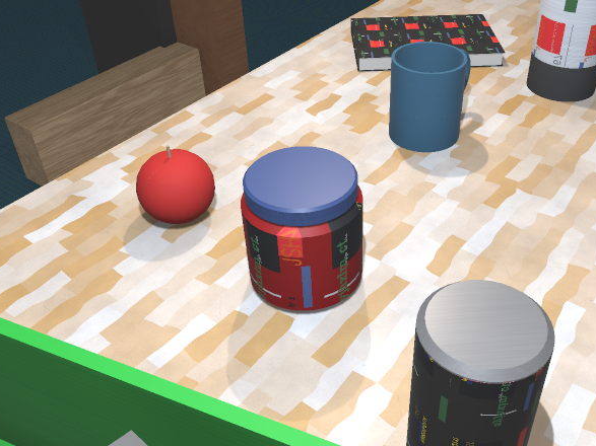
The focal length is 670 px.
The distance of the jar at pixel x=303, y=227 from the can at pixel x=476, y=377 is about eighteen centimetres.
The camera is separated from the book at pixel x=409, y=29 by eighty-five centimetres.
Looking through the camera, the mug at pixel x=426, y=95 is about sixty-two centimetres away.
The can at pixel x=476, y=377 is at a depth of thirty centimetres.
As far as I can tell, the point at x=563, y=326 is forty-seven centimetres from the camera.
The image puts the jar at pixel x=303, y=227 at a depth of forty-five centimetres.
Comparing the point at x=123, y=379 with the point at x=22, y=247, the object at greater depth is the point at x=22, y=247.
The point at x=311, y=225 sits forty-five centimetres from the camera.
